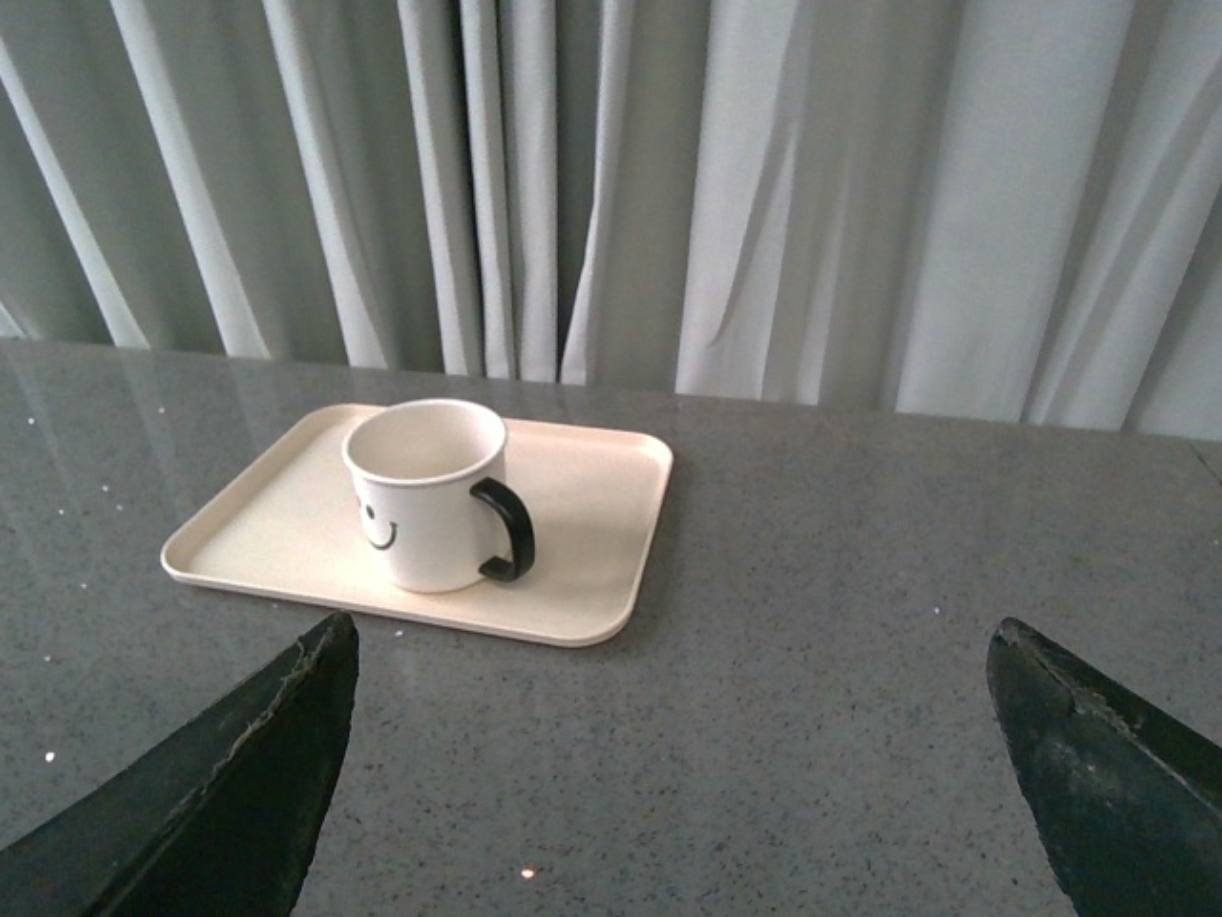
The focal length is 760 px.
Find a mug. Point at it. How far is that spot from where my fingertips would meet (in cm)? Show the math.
Where the fingertips would meet: pixel (671, 638), depth ≈ 10.0 cm
Mug: pixel (443, 516), depth ≈ 41.7 cm
Forward = object depth − fingertip depth = 41.7 − 10.0 = 31.7 cm
Right of the fingertips ≈ -10.0 cm
Down from the fingertips ≈ 0.4 cm
Total distance = √(forward² + right² + down²) = √(31.7² + (-10.0)² + 0.4²) = 33.2 cm
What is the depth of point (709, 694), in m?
0.395
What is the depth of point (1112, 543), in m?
0.501
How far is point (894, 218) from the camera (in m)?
0.586
